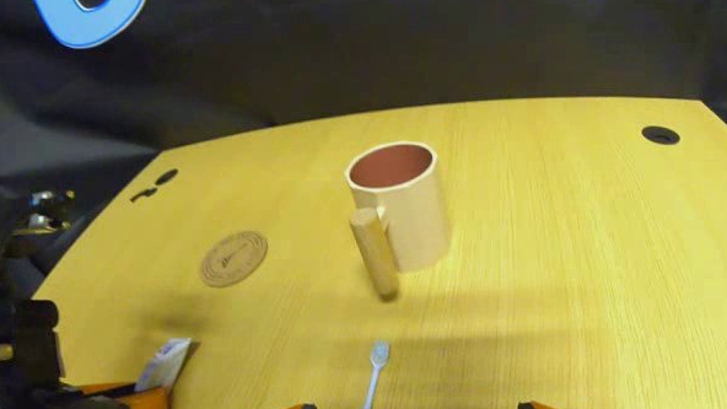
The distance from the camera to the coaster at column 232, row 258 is 17.7 inches.
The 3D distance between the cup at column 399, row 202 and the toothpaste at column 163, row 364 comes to 11.0 inches.
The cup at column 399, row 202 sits 12.0 inches from the camera.
